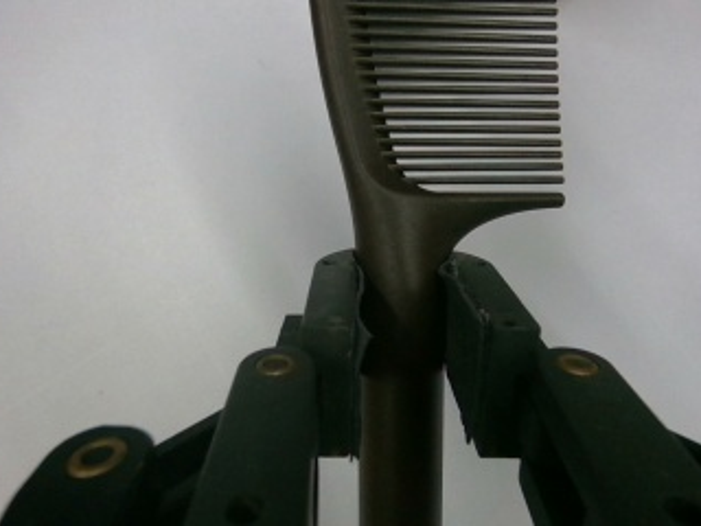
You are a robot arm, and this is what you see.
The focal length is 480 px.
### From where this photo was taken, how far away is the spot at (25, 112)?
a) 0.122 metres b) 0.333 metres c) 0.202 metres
c) 0.202 metres

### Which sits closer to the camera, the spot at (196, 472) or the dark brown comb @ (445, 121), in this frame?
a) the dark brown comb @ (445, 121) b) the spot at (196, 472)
b) the spot at (196, 472)

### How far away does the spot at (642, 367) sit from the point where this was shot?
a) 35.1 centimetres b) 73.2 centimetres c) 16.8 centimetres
c) 16.8 centimetres

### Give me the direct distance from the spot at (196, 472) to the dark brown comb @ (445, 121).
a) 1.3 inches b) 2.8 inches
b) 2.8 inches

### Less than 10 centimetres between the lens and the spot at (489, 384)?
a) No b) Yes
b) Yes

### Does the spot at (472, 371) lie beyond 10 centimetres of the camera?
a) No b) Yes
a) No

